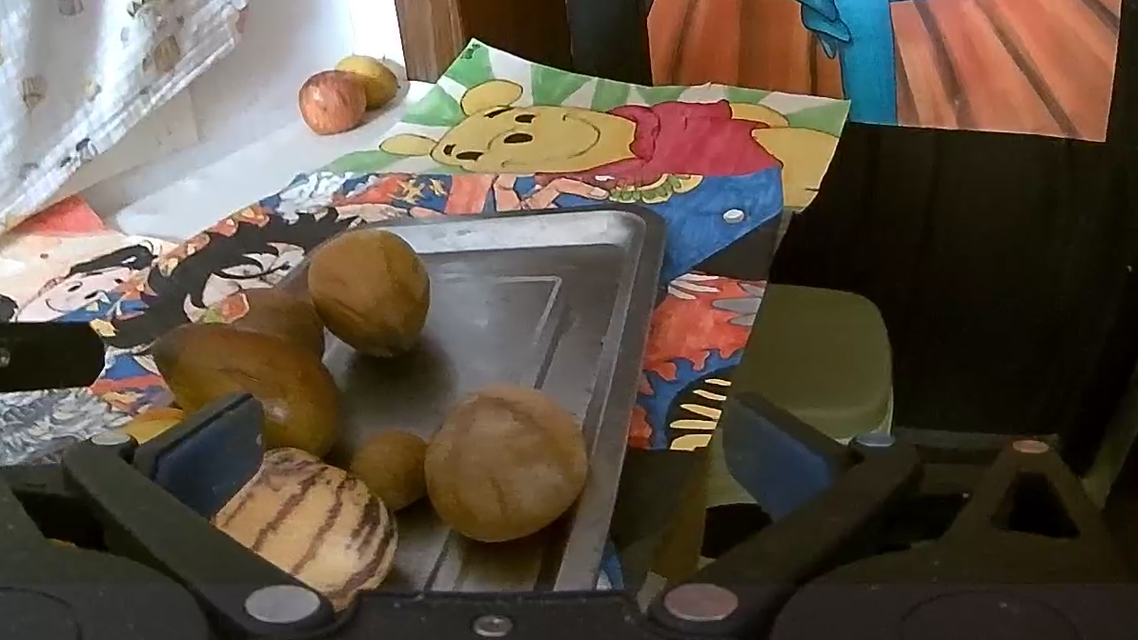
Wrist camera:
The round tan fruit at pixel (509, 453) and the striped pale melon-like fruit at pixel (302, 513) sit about 6 cm from each other.
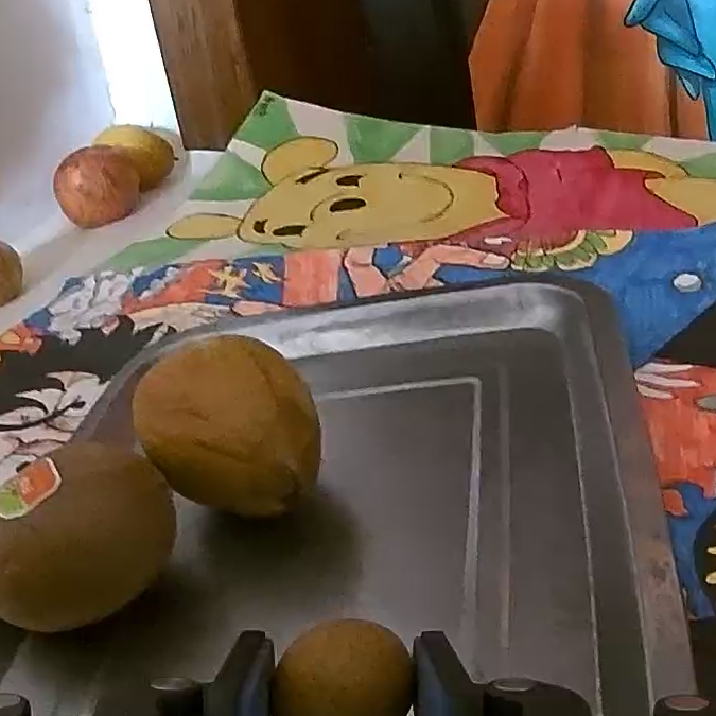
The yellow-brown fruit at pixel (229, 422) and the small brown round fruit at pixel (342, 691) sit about 11 cm from each other.
